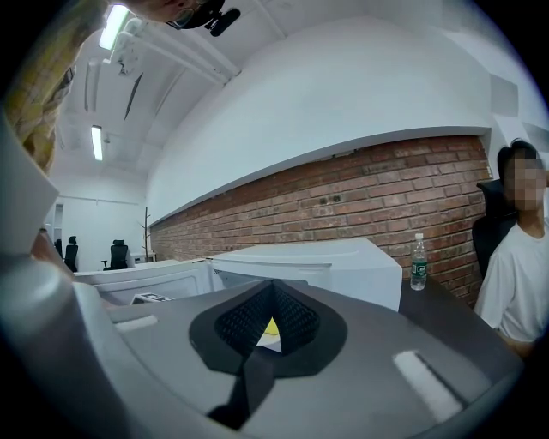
Prompt: Between point (x=280, y=207) and point (x=252, y=229), how far is it?
(A) 6.6 cm
(B) 16.5 cm
(C) 26.0 cm
(D) 10.4 cm
Response: C

Prompt: 200 cm: is point (x=216, y=108) farther than that from the camera?
(A) Yes
(B) No
Response: B

Prompt: Tell me the distance from the viewpoint to point (x=342, y=235).
(A) 22.4 cm
(B) 62.0 cm
(C) 13.5 cm
(D) 37.3 cm
Response: B

